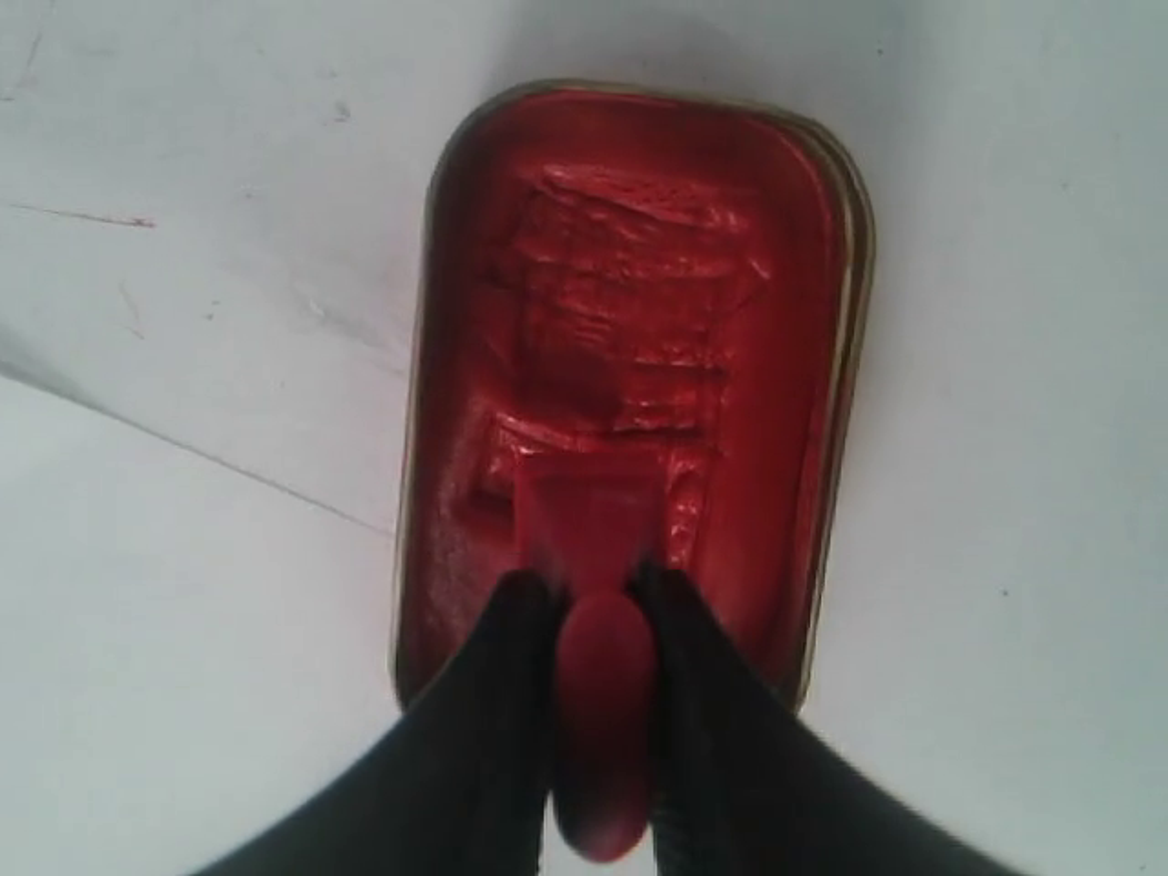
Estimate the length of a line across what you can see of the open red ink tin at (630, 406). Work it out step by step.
True size ≈ 8.8 cm
Edges: (413, 385), (844, 427)
Apparent size = √((844 − 413)² + (427 − 385)²) = 433 px
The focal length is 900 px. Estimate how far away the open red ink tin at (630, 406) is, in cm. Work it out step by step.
Depth = focal length × true size ÷ apparent size = 900 × 8.8 ÷ 433 = 18.3 cm
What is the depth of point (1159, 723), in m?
0.217
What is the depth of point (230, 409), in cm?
17.9
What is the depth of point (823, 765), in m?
0.074
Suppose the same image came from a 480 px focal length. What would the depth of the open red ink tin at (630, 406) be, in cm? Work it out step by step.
Depth = focal length × true size ÷ apparent size = 480 × 8.8 ÷ 433 = 9.8 cm
